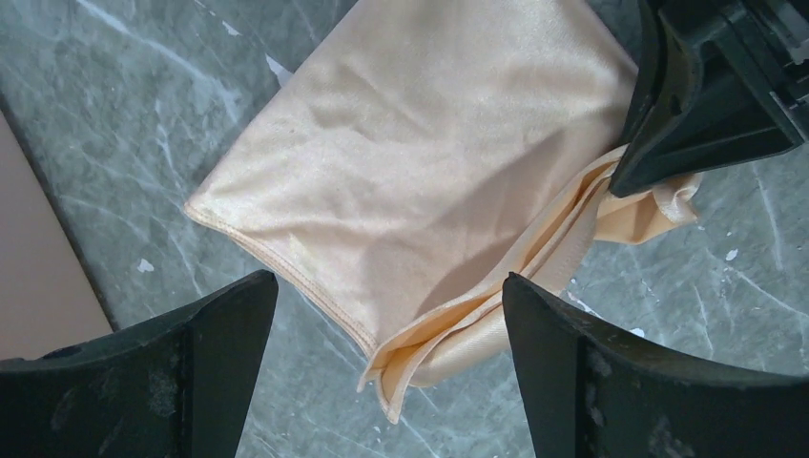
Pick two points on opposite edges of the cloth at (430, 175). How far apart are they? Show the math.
True size: about 24.8 cm
Edges: (283, 277), (618, 47)
Size in the image = sqrt((618 - 283)^2 + (277 - 47)^2) = 406 px
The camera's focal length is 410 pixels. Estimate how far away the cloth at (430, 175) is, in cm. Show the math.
Distance = focal length * true size / size in the image = 410 * 24.8 / 406 = 25.0 cm
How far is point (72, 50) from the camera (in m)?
0.244
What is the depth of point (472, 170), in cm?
24.8
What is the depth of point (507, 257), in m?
0.231
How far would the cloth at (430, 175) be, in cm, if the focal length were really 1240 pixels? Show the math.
Distance = focal length * true size / size in the image = 1240 * 24.8 / 406 = 75.7 cm
